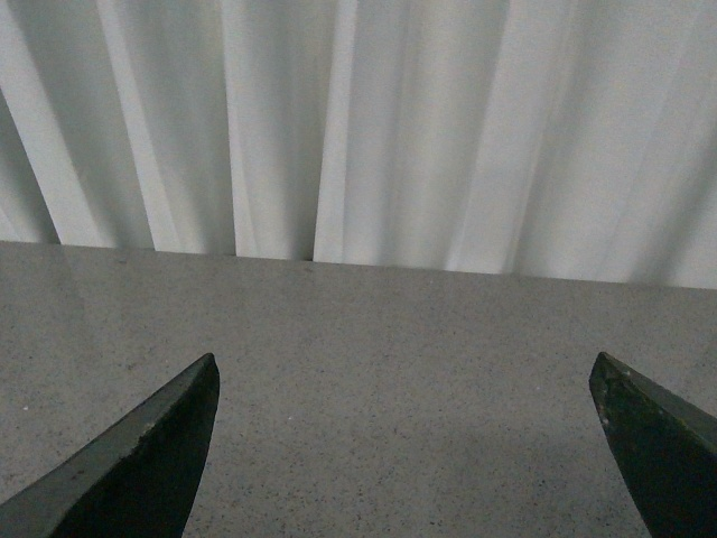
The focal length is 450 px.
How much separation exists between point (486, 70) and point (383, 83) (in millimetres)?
125

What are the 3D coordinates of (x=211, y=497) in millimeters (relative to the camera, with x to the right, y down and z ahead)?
(-121, 183, 367)

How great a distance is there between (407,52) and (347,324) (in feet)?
1.115

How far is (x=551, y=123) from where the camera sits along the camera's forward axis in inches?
22.24

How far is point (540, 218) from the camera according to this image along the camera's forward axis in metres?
0.645

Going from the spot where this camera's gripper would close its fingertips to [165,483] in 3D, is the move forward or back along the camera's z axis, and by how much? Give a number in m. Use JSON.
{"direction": "back", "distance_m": 0.024}

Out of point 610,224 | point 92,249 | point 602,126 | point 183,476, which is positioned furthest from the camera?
point 92,249

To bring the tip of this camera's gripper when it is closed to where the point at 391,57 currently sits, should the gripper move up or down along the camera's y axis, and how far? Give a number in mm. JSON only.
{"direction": "up", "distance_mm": 279}

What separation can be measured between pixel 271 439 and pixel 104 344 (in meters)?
0.254

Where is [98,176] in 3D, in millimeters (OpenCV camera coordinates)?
(-389, -148, 664)

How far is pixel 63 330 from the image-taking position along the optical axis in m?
0.545

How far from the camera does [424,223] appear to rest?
0.668 meters

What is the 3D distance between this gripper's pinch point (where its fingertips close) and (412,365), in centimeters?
41.6

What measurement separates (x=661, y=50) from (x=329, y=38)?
37.4cm

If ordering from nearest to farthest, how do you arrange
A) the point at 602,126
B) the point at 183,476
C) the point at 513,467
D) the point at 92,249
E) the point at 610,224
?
1. the point at 183,476
2. the point at 513,467
3. the point at 602,126
4. the point at 610,224
5. the point at 92,249

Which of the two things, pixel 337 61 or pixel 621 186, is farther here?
pixel 621 186

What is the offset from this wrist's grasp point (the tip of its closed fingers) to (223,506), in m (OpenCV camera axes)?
(-0.118, 0.166, 0.259)

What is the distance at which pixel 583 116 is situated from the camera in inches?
21.75

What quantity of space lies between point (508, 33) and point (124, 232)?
0.634 meters

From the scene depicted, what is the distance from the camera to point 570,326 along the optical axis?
0.576 metres

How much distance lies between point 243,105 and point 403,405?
40.7 cm

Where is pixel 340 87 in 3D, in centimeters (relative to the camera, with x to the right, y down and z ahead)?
(-2.1, -22.4, 53.2)

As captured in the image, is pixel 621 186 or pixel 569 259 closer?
pixel 621 186

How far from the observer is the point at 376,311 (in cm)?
59.5

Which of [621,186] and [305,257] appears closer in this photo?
[621,186]

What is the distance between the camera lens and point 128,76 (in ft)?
1.778

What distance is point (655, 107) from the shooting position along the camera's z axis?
526 millimetres
